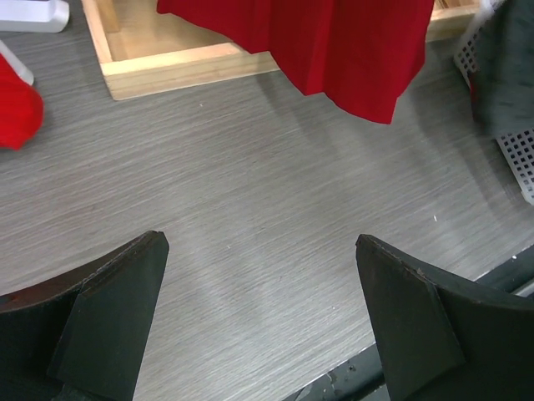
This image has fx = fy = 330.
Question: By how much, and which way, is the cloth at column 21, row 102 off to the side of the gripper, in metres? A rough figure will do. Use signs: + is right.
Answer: -0.22

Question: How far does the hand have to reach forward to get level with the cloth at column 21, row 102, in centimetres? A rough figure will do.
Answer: 18

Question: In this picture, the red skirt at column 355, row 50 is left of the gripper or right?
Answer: right

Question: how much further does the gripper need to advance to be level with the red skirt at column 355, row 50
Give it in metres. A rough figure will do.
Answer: 0.21

